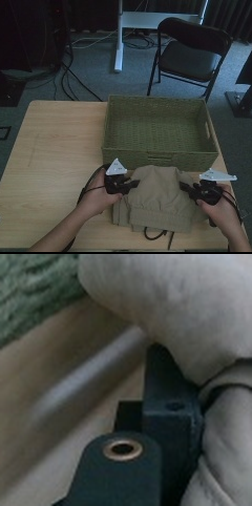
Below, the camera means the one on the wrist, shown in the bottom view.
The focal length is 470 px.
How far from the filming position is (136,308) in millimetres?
99

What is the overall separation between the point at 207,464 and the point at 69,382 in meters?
0.10

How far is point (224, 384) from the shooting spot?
3.43 inches

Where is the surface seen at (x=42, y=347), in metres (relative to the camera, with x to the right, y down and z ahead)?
(-0.032, -0.013, 0.187)

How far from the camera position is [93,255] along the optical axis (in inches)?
4.18

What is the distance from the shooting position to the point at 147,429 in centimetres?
8.4

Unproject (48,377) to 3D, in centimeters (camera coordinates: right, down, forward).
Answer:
(-2.9, -0.1, 18.0)

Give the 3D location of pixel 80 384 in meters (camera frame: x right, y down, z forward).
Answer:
(-0.017, 0.001, 0.180)

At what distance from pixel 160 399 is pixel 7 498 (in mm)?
86

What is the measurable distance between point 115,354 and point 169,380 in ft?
0.32

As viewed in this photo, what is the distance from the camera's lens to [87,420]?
0.566 feet

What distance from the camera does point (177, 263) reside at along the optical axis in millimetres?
94

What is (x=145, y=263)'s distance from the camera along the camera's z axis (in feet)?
0.31

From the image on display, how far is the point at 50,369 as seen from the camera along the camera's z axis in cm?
18.2

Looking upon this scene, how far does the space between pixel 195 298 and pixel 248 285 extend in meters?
0.01

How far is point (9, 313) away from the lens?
0.564 ft

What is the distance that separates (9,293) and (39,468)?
61mm
